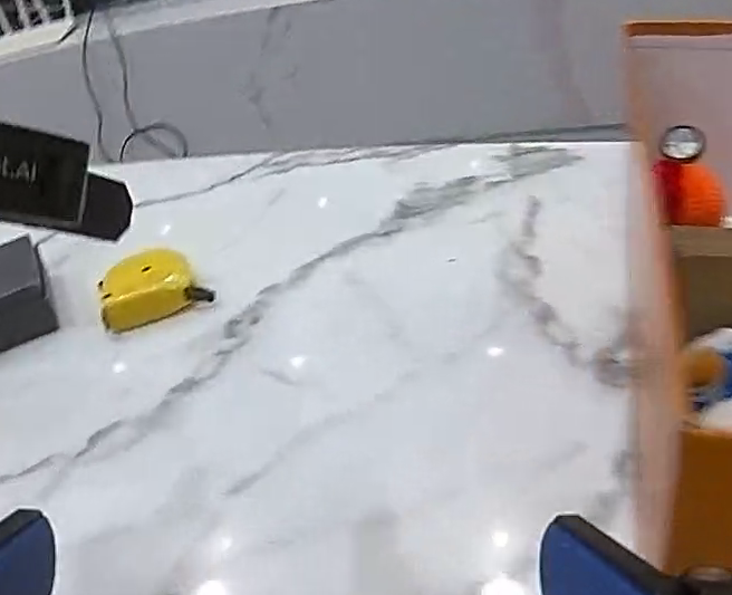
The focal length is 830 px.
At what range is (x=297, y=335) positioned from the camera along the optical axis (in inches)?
15.69

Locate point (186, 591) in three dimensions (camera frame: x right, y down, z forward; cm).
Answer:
(-6.3, 10.5, 28.2)

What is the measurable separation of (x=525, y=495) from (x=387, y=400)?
0.079 meters

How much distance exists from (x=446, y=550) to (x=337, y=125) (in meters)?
1.253

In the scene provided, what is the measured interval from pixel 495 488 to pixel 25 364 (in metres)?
0.261

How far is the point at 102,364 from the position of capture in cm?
40.6

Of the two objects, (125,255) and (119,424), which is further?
(125,255)

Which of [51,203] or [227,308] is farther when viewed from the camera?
[227,308]

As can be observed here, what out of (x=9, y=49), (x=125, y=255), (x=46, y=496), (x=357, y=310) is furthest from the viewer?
(x=9, y=49)

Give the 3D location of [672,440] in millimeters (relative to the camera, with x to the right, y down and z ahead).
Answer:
(67, 30, 171)

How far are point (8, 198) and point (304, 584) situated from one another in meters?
0.182

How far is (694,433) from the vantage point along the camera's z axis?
0.160 meters

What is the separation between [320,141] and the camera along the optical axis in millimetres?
1488

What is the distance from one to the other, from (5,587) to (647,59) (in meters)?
0.365

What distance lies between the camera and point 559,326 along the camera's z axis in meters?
0.372

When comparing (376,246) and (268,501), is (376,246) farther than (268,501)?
Yes

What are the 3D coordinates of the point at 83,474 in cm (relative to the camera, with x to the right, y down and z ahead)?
(-12.2, 7.6, 34.1)

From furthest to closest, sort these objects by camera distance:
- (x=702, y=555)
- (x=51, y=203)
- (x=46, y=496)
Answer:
(x=46, y=496)
(x=702, y=555)
(x=51, y=203)

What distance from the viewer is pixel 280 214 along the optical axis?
19.84 inches

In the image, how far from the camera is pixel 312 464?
12.86 inches

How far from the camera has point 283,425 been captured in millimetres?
348

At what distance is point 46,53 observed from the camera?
1418 millimetres

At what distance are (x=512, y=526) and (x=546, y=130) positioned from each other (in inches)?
48.83
